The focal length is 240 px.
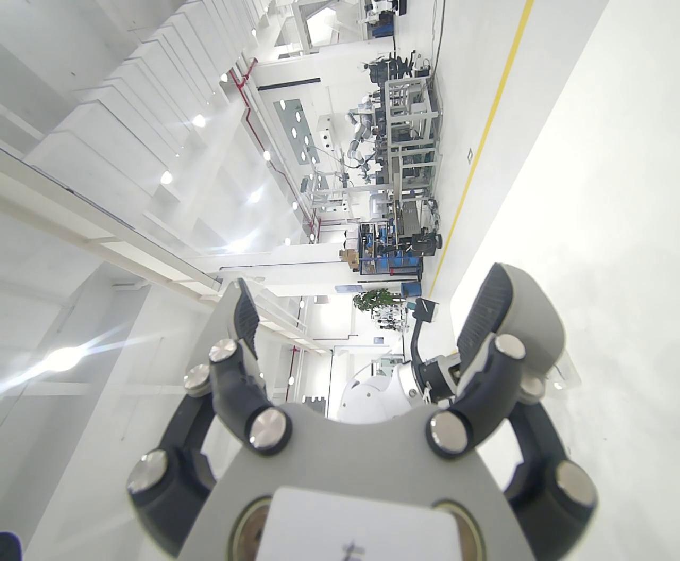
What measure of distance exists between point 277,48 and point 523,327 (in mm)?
8253

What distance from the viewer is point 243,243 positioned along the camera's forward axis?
572.2cm

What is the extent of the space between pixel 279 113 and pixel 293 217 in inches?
111.62

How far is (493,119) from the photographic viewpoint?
196.0cm

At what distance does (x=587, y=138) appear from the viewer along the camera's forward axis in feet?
0.857

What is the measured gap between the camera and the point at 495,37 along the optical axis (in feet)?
6.012

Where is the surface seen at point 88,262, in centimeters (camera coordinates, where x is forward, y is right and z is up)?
(325.1, -374.4, -0.3)

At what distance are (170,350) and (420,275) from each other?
5288 millimetres

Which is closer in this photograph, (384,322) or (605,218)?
(605,218)

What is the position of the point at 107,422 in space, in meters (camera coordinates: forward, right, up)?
(3.545, -3.817, -2.411)

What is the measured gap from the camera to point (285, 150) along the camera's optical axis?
692.4cm

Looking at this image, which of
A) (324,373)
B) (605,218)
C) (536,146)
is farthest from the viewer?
(324,373)

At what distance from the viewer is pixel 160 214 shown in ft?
13.191

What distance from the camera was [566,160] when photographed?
29.4 centimetres

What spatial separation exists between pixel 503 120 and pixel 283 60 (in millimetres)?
6272

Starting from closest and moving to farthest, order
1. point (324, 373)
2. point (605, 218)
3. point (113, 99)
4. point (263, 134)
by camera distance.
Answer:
point (605, 218) → point (113, 99) → point (263, 134) → point (324, 373)

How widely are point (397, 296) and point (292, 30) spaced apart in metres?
7.158

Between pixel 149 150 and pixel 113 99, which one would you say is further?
pixel 149 150

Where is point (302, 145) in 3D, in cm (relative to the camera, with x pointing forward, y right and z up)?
(688.3, -171.1, 342.6)

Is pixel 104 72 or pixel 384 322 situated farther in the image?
pixel 384 322

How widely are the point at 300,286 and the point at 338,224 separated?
2319 mm

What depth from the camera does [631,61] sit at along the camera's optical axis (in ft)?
0.682

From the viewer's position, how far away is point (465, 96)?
2.531 m
